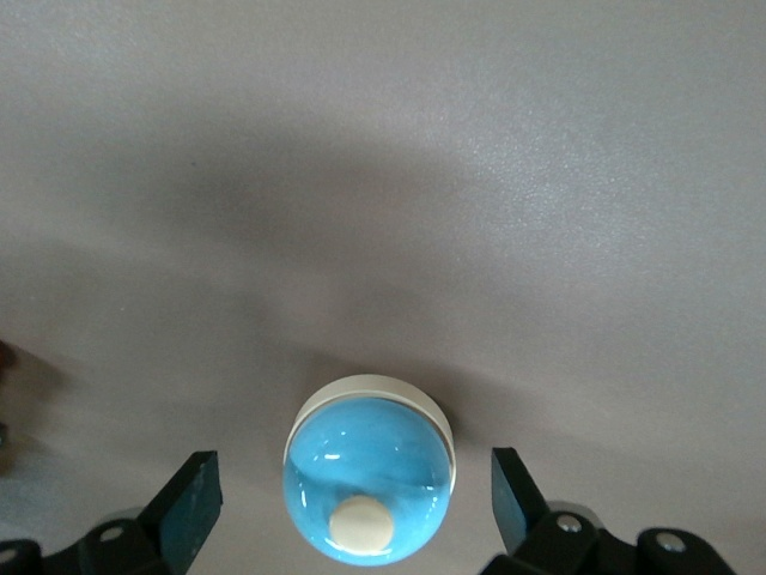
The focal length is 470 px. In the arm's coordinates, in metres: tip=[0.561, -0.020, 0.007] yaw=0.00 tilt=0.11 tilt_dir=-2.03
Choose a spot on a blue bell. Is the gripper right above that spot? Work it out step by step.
Blue bell: pixel (369, 466)
Spot straight below the gripper: (355, 458)
Gap right in the picture ~ 0.006 m
Gap up in the picture ~ 0.010 m
Picture right, in the arm's axes = (cos(yaw), sin(yaw)) = (cos(0.00), sin(0.00)) = (1.000, 0.000)
Picture up, in the arm's axes = (-sin(yaw), cos(yaw)) = (0.000, 1.000)
Move = gap right * picture right + gap up * picture up = 0.006 * (1.000, 0.000) + 0.010 * (0.000, 1.000) = (0.006, 0.010) m
Target = tip + move = (0.561, -0.020) + (0.006, 0.010) = (0.567, -0.010) m
Length of the move = sqrt(0.006**2 + 0.010**2) = 0.012 m
Lined up (within 0.02 m)? 0.012 < 0.02, so yes
